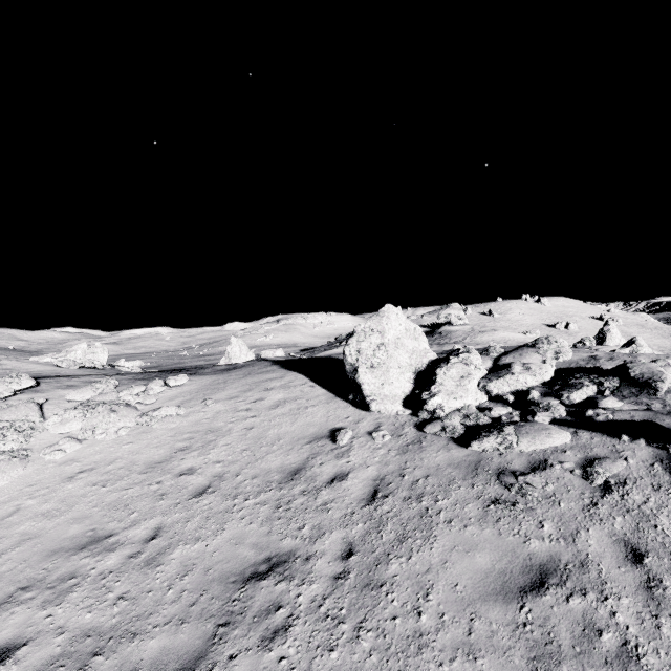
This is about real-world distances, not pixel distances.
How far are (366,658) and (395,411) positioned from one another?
6322 millimetres

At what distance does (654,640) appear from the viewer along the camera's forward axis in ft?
12.4

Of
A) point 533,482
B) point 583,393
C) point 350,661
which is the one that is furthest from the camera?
point 583,393

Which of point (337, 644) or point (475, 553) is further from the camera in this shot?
point (475, 553)

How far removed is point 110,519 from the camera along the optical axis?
748 cm

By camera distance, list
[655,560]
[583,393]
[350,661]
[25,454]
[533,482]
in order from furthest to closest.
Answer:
[25,454], [583,393], [533,482], [655,560], [350,661]

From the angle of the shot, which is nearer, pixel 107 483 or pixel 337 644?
pixel 337 644

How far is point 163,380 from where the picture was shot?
53.8 feet

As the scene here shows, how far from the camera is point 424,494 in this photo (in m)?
6.71

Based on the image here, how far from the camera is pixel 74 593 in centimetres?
582

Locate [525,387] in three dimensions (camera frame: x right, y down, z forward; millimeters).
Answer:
(5419, 1478, 9555)

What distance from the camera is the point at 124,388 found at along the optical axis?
15.2 m

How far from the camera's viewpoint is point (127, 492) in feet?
27.3

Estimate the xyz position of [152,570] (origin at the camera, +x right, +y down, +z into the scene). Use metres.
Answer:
(-3.33, 4.28, 6.10)

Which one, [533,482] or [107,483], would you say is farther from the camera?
[107,483]

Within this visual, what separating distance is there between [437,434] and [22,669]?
27.3 feet

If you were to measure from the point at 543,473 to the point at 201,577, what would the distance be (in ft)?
21.4

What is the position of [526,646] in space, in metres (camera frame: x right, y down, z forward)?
(2.27, 3.68, 3.97)

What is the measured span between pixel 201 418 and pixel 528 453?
9.95 meters

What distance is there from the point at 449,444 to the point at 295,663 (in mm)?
5296

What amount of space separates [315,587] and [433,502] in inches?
102

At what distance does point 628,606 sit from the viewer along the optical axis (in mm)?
4117

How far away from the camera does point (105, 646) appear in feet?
16.1
